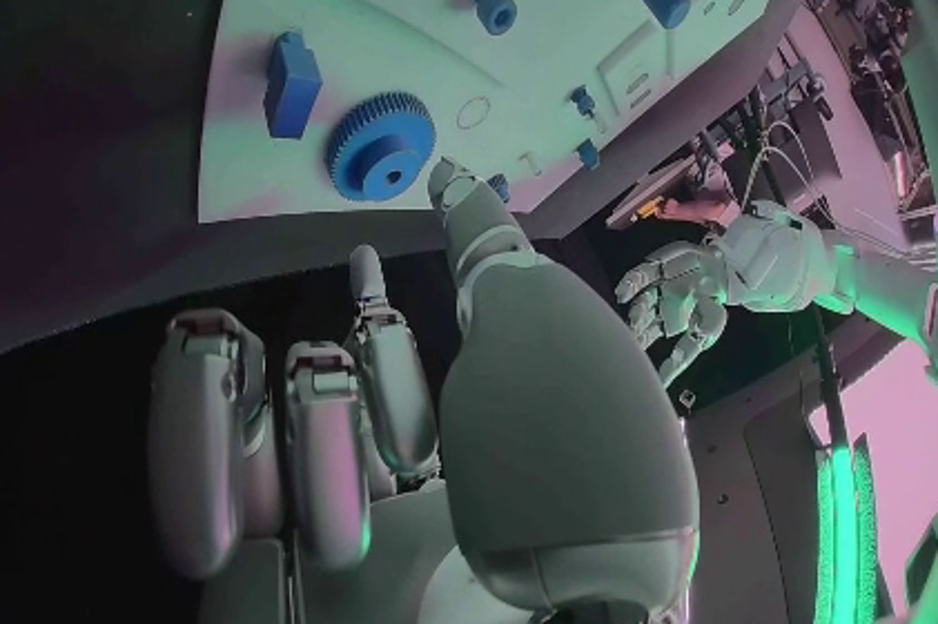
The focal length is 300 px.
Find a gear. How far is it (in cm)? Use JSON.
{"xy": [382, 148], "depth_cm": 13.5}
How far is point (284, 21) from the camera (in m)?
0.075
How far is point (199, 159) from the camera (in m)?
0.100
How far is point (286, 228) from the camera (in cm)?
18.5
